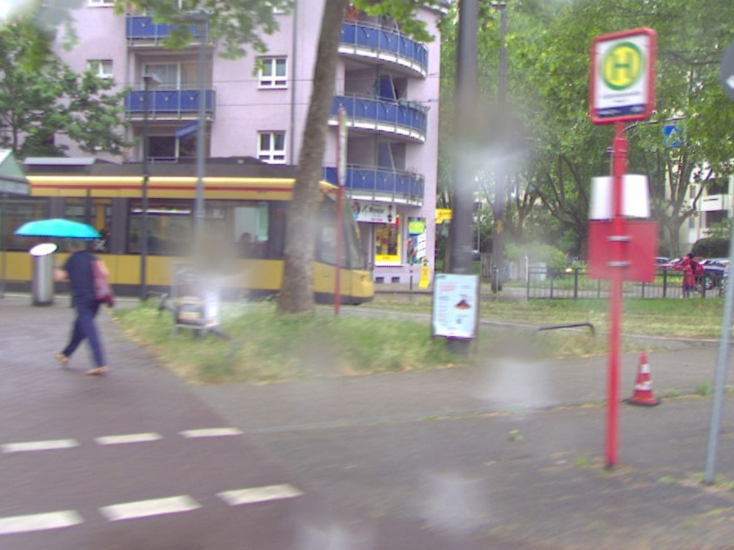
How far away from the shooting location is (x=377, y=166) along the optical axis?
35.7m

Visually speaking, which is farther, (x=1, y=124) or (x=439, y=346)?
(x=1, y=124)

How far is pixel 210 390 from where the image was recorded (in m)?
9.19

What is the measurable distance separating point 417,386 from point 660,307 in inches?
607

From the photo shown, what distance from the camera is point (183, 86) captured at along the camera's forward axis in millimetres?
33842

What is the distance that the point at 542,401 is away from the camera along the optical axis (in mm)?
8820

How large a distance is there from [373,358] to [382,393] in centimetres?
204

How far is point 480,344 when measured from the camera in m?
12.1

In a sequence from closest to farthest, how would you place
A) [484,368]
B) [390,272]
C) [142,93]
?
[484,368] → [142,93] → [390,272]

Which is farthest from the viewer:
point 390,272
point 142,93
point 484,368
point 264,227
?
point 390,272

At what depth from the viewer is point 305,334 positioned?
12.4 metres

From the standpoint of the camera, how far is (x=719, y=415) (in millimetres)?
8576

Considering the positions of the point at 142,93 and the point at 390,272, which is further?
the point at 390,272

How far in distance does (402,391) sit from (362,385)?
2.09 feet

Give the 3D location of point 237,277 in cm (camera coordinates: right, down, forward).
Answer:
(-290, 7, 1910)

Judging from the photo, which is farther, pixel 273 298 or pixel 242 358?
pixel 273 298

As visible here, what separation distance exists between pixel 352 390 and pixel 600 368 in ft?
12.7

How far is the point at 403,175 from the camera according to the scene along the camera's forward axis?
35.6 metres

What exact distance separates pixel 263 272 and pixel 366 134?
17.8 meters

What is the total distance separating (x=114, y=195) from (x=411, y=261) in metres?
20.1

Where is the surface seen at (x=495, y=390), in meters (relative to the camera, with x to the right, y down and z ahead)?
(1.38, 1.20, 9.54)

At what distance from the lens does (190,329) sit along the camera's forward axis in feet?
41.7

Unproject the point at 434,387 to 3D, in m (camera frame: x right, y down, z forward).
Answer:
(0.72, 1.19, 9.56)
